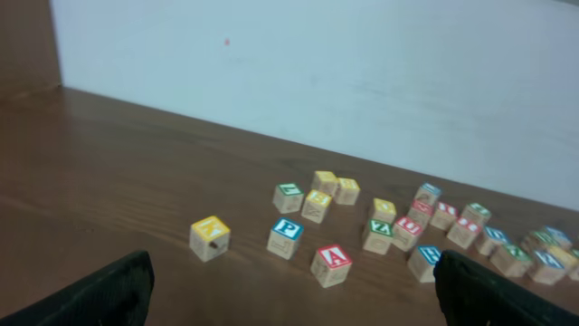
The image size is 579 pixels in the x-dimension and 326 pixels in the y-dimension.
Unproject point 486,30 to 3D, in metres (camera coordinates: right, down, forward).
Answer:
(0.333, -0.228, 0.498)

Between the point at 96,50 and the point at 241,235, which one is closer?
the point at 241,235

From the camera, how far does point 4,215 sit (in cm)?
30.5

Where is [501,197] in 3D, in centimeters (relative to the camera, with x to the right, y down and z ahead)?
(44.0, 7.2, 61.0)

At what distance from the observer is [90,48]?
1.922ft

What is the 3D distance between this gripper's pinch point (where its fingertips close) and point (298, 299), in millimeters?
223

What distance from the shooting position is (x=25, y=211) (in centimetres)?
31.4

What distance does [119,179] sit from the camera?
1.295 ft

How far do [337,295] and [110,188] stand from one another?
30.8 cm

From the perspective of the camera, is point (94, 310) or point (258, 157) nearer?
point (94, 310)

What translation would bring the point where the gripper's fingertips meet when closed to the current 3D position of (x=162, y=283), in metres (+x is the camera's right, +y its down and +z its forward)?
(-0.121, 0.080, 0.180)

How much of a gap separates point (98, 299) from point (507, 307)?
0.311 feet

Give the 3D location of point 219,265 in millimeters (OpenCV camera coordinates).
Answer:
(-76, 107, 308)

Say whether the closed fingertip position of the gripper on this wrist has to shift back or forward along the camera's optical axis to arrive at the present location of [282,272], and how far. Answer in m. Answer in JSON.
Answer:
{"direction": "forward", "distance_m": 0.224}

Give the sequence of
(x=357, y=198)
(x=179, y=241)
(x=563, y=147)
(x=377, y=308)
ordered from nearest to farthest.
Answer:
(x=377, y=308)
(x=179, y=241)
(x=357, y=198)
(x=563, y=147)

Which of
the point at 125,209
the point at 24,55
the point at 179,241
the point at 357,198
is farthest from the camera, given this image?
the point at 24,55

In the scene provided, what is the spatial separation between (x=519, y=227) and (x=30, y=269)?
688mm

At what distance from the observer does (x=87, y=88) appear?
626 mm

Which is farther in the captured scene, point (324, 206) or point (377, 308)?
point (324, 206)

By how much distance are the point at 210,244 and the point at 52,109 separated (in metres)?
0.455

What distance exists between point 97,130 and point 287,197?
1.158 feet

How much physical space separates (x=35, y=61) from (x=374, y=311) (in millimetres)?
722

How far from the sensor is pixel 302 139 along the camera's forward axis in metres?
0.623

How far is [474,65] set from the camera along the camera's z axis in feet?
1.717

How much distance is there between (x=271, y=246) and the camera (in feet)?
1.107

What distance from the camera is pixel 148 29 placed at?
1.824 ft

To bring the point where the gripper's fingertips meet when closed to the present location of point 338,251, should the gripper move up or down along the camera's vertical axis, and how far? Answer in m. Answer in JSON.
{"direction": "down", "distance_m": 0.062}
